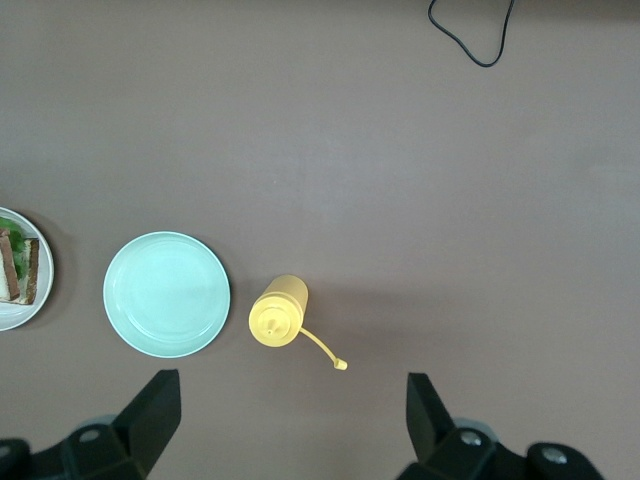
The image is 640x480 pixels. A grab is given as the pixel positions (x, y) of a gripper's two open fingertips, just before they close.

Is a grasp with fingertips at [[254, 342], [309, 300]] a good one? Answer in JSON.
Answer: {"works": true}

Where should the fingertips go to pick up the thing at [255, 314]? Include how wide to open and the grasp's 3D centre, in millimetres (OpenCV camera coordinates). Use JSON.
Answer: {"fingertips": [[247, 301], [307, 331]], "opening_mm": 83, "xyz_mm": [-55, 92, 476]}

